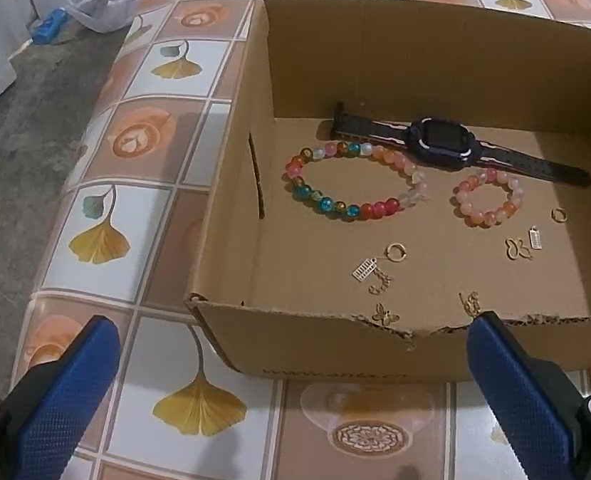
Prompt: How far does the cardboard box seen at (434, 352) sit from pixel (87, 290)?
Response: 0.223 m

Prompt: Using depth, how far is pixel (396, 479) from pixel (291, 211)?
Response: 0.188 m

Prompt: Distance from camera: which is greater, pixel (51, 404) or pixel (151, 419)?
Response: pixel (151, 419)

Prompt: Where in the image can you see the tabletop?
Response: (176, 174)

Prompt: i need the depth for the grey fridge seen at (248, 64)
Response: grey fridge not found

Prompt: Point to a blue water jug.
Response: not in the image

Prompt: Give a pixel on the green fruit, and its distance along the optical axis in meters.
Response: no green fruit in view

